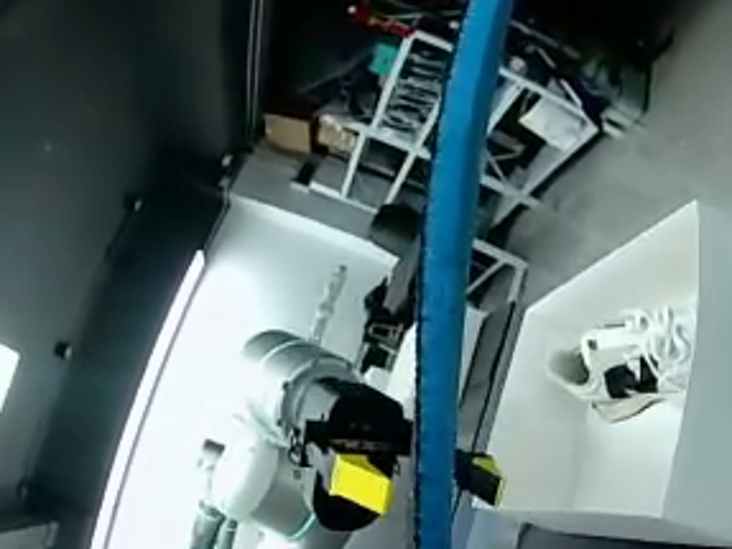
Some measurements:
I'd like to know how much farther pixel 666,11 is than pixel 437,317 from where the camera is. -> about 2.85 m
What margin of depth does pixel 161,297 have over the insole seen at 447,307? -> about 4.64 m
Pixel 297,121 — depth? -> about 4.61 m
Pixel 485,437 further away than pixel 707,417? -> yes
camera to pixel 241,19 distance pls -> about 3.84 m
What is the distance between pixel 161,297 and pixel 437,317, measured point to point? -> about 5.01 m
